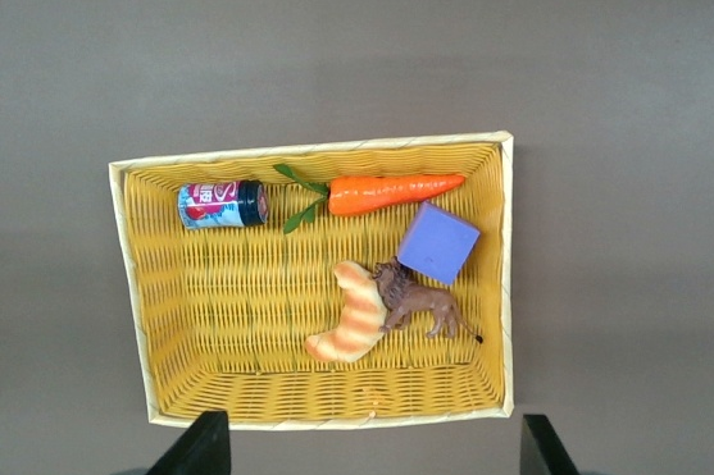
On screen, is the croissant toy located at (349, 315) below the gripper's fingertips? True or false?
False.
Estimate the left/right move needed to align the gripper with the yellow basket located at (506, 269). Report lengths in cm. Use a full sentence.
The TCP must translate sideways to align with the yellow basket located at (506, 269), by 10.5 centimetres to the right.
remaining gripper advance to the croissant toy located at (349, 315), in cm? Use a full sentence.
The approach depth from the fingertips to the croissant toy located at (349, 315) is about 36.2 centimetres.
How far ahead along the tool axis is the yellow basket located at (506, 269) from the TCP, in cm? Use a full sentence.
Ignoring sideways offset, the yellow basket located at (506, 269) is ahead of the fingertips along the gripper's axis by 32.2 centimetres.
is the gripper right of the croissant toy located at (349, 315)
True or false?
true
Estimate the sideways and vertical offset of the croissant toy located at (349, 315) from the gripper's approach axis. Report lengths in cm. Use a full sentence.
In the end effector's frame, pointing the fingers straight at the croissant toy located at (349, 315) calls for a shift of 5.4 centimetres to the left and 5.7 centimetres down.
